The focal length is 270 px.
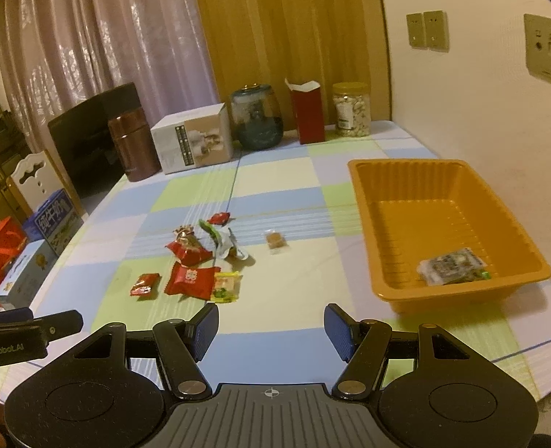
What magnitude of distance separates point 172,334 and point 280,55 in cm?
75.5

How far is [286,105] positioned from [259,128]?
0.492ft

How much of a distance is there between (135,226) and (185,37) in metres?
1.303

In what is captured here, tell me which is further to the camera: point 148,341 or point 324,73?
point 324,73

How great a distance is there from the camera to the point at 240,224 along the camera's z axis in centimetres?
43.9

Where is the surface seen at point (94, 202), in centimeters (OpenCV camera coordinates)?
(-76.1, -10.3, 96.6)

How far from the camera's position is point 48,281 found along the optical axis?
0.395 m

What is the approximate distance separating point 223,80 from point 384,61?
463mm

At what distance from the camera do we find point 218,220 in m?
0.446

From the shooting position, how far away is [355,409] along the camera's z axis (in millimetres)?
47

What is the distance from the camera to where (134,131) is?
0.619 meters

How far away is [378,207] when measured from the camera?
1.334 feet

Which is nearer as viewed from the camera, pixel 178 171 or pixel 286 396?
pixel 286 396

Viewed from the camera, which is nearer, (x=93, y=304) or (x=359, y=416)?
(x=359, y=416)

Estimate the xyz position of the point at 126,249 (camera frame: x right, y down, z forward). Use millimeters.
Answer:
(-265, 42, 433)

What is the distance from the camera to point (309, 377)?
22.0cm

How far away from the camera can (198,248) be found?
0.376 metres
